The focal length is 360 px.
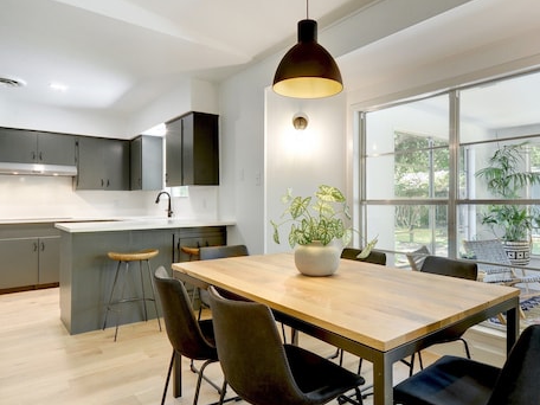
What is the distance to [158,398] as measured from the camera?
90.3 inches

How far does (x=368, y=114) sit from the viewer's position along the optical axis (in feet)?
11.6

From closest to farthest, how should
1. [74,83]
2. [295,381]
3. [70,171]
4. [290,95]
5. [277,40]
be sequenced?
[295,381] → [290,95] → [277,40] → [74,83] → [70,171]

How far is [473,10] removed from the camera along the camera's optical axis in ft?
6.50

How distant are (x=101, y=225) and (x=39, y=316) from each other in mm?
1238

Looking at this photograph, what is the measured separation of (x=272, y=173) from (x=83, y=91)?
2.77 meters

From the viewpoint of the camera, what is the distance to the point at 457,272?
1.98 m

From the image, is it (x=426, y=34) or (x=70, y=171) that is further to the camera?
(x=70, y=171)

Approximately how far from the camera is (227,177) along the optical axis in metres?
4.15

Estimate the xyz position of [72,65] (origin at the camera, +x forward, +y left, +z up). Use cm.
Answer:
(376, 192, 135)

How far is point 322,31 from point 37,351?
3408 millimetres

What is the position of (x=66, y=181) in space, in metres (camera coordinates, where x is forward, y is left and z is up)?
(5.94, 3.10, 0.33)

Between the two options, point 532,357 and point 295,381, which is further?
point 295,381

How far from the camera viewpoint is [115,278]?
11.4 ft

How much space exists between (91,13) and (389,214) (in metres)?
2.89

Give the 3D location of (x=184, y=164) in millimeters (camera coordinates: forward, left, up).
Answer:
(4296, 969, 446)

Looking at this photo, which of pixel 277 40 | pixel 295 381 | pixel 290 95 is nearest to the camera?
pixel 295 381

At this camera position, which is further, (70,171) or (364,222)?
(70,171)

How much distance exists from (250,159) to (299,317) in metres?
2.64

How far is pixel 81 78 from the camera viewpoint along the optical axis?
164 inches

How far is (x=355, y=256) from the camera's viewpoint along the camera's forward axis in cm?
257

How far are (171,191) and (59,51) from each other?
2458 millimetres

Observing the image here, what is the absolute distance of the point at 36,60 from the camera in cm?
364
